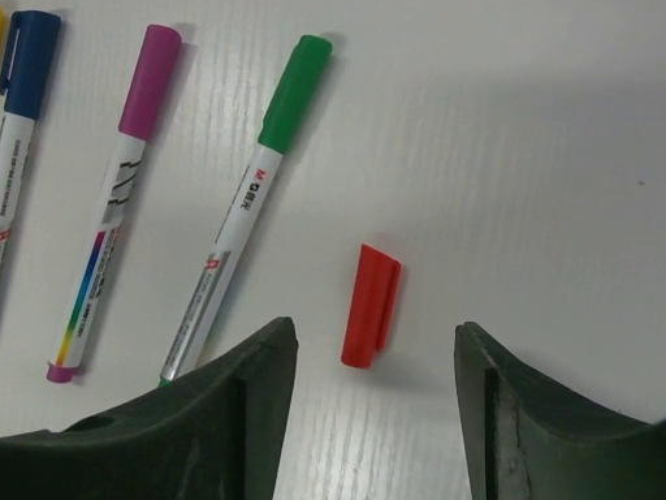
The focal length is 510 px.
Which of the red cap at (377,275) or the green cap at (311,54) leaves more empty space between itself and the top of the image?
The red cap.

From the camera, which is not to the left of the other, the green cap at (311,54) or the pen at (160,44)?
The green cap.

A tray lid slides in from the camera's right side. Which is hidden last: the green cap at (311,54) or the pen at (160,44)?
The pen.

